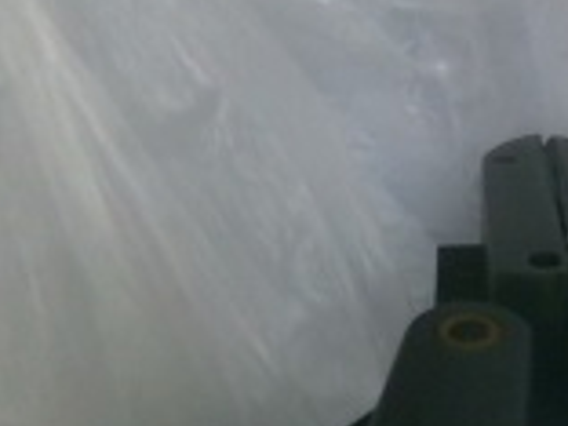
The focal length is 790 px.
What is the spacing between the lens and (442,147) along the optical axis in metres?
0.123

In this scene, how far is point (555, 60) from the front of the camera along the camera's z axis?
0.407 ft

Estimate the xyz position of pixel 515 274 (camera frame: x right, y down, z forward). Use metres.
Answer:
(0.023, 0.006, 0.077)

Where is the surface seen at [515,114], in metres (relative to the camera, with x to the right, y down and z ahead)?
(0.037, -0.016, 0.124)

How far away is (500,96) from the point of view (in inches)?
4.91

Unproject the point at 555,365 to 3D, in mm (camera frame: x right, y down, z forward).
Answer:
(27, 15, 76)

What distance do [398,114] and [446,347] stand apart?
61 millimetres

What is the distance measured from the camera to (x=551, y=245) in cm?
8.0

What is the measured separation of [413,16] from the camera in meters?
0.126

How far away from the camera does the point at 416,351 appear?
6.9cm

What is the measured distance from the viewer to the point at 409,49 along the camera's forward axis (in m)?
0.125

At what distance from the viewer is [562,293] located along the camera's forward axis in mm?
76

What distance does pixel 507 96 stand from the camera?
0.125m
